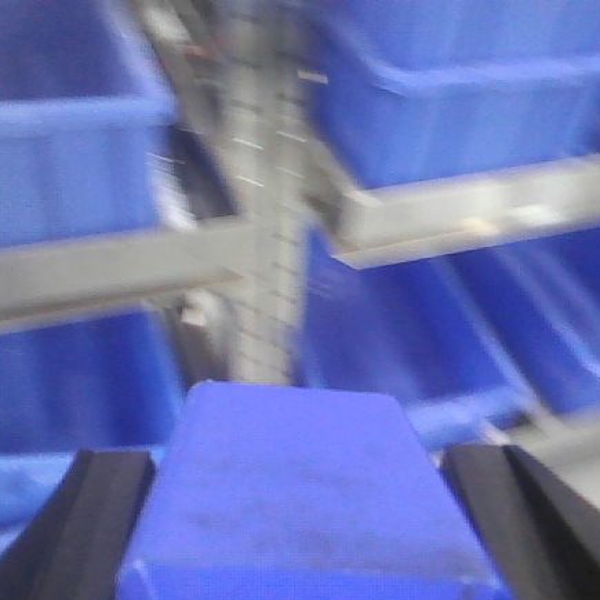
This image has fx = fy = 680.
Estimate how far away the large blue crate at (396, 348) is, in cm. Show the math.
True span ≈ 43.2 cm
Edge pixels: (300, 331), (514, 369)
Apparent span = √((514 − 300)² + (369 − 331)²) = 217 px
Distance = focal length × true span / apparent span = 680 × 43.2 / 217 = 135.4 cm
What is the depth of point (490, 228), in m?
0.943
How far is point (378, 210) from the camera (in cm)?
85.5
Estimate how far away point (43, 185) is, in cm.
66.8
